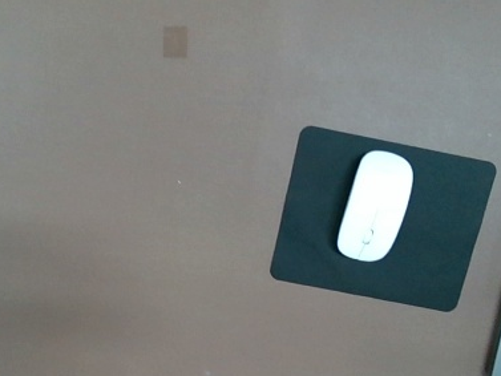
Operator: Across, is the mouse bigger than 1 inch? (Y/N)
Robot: Y
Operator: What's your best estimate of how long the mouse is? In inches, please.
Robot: Roughly 4.4 inches
